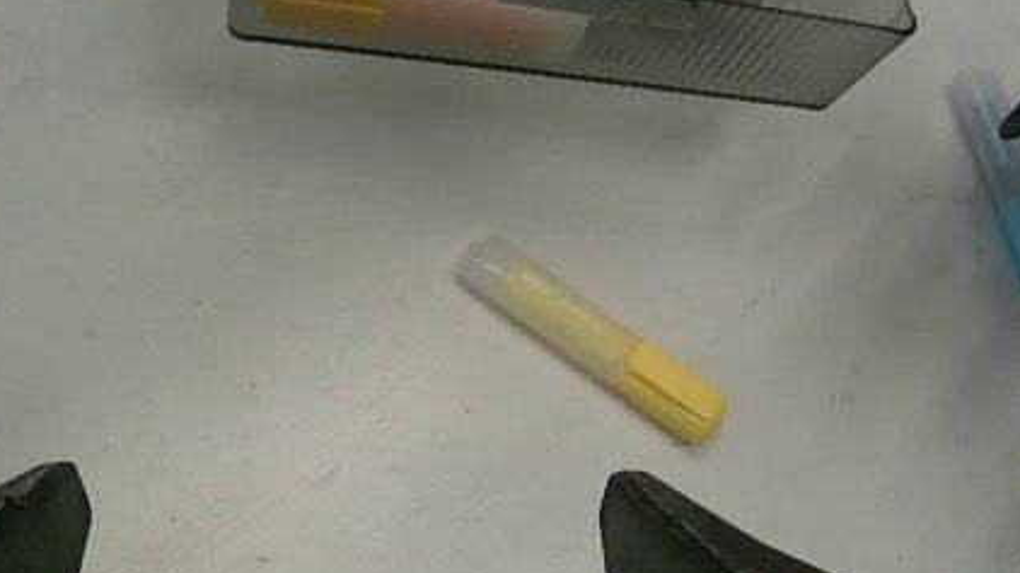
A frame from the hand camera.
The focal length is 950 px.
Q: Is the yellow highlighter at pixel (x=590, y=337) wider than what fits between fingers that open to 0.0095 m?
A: Yes.
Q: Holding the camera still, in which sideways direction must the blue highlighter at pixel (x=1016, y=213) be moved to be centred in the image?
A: left
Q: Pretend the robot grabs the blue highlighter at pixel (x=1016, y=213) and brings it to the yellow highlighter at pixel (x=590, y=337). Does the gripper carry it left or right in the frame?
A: left
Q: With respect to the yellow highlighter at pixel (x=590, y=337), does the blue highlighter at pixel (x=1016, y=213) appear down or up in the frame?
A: up
